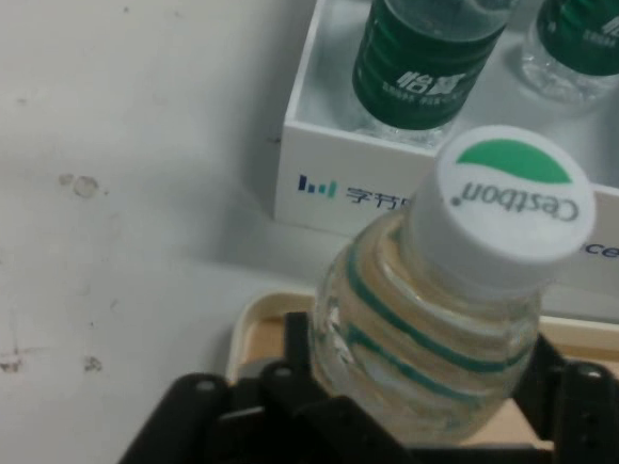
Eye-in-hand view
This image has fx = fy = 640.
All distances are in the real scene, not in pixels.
So how far is pixel (x=200, y=146) from pixel (x=408, y=75)? 12.1 cm
So how far is pixel (x=169, y=207) from pixel (x=28, y=249)? 6.9 cm
So how far is pixel (x=46, y=312) from pixel (x=29, y=430)? 5.3 cm
How far back from the lens is pixel (x=28, y=249)? 31.0 cm
How far into the scene is pixel (x=200, y=146), counting from the camera? 34.9 cm
What depth does the camera see pixel (x=571, y=21) at? 33.8 cm
Is distance camera to pixel (x=169, y=207) smaller than 60 cm? True or false? true
